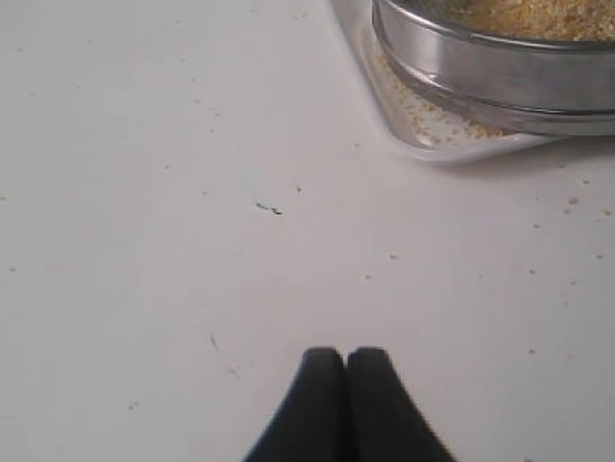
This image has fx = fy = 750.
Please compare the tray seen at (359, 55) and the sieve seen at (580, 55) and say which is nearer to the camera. The sieve
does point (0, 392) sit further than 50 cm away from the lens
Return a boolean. False
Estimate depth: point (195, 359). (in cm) 27.6 cm
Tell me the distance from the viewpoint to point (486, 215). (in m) 0.310 m
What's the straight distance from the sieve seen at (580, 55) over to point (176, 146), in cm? 19.0 cm
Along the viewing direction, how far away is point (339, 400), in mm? 97 mm
